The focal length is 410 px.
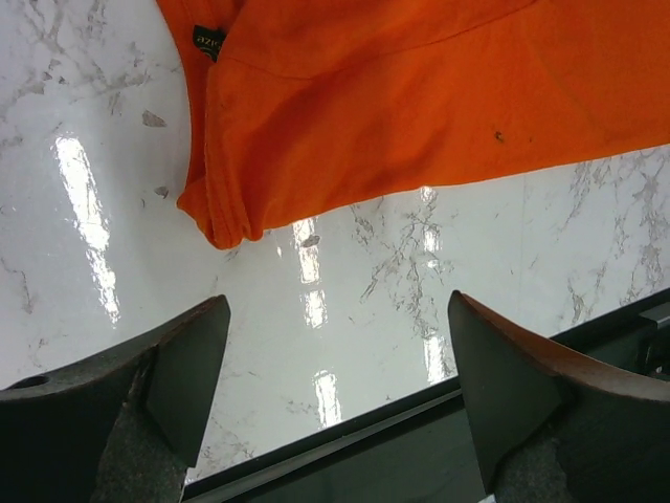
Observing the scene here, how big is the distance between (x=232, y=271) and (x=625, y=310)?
389 mm

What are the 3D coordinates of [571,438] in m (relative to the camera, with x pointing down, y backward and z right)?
(0.032, -0.070, 0.040)

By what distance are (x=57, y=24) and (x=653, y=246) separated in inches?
18.92

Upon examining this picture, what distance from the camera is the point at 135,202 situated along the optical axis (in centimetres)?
20.0

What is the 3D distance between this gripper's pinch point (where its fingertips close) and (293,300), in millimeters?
105

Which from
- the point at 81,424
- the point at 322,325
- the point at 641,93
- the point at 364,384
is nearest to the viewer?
the point at 81,424

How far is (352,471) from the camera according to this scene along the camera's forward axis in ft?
1.01

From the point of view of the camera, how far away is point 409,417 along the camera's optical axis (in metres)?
0.33

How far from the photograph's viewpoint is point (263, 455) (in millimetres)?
275

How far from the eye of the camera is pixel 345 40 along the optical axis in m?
0.21

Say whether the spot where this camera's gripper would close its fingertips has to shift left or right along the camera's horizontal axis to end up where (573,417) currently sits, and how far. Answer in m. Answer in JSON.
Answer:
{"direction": "right", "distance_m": 0.042}

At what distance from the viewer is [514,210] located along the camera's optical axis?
0.30 meters

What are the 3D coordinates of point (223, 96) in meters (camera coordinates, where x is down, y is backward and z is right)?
(-0.070, -0.183, -0.053)

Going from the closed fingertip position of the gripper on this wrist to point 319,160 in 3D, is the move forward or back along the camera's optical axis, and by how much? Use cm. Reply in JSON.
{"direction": "forward", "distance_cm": 7.1}

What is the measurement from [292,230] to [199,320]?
0.12m

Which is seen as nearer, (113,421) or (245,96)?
(113,421)

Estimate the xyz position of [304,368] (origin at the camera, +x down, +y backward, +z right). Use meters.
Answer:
(0.075, -0.268, -0.024)

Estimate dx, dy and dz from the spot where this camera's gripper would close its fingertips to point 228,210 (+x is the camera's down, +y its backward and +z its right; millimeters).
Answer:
(-39, -43, -51)

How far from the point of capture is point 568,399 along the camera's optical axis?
7.1cm

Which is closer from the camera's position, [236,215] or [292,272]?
[236,215]

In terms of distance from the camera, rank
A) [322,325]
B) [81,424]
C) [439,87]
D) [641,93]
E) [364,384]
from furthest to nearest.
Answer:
[641,93] > [364,384] > [322,325] > [439,87] > [81,424]

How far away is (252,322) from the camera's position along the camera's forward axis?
24.4 cm

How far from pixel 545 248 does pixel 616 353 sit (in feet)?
0.57

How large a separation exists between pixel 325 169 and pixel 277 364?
0.12 meters

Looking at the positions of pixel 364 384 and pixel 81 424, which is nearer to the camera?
pixel 81 424

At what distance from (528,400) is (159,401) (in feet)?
0.27

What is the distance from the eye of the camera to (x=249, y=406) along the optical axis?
0.26m
